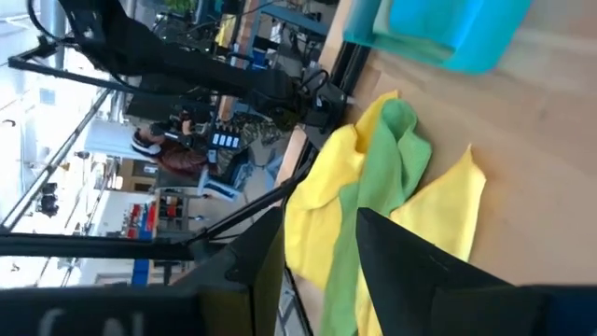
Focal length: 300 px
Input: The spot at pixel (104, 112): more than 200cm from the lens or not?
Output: Yep.
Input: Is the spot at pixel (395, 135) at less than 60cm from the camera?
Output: Yep.
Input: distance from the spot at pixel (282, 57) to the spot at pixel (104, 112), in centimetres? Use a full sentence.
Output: Taking depth into account, the spot at pixel (282, 57) and the spot at pixel (104, 112) are 291.1cm apart.
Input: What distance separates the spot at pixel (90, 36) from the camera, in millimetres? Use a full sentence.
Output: The distance from the camera to the spot at pixel (90, 36) is 391mm.
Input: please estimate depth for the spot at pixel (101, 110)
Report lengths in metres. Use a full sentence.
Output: Measured from the camera, the spot at pixel (101, 110) is 4.289m away.
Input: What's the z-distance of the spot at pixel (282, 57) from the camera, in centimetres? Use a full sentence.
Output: The spot at pixel (282, 57) is at a depth of 303.3cm.
